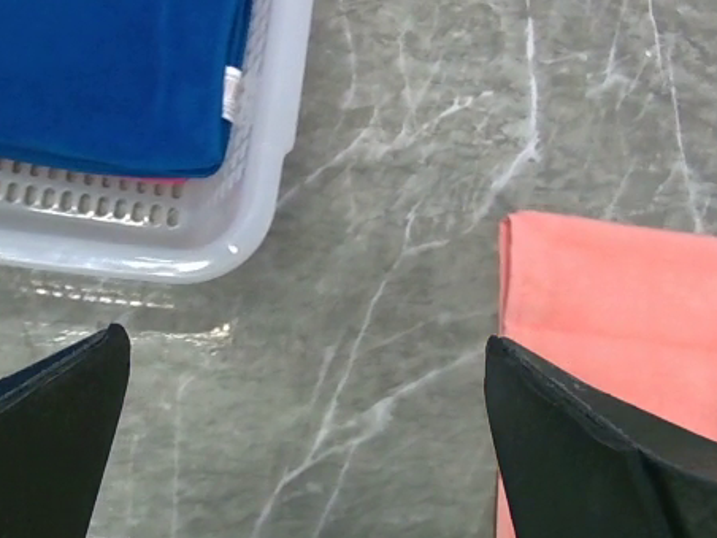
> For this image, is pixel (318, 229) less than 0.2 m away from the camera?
No.
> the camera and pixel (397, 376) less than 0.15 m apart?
No.
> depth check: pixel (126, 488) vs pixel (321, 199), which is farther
Pixel (321, 199).
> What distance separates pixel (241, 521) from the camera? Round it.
0.32 m.
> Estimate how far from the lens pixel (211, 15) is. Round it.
0.30 m.
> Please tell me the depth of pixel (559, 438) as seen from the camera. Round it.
0.10 m.
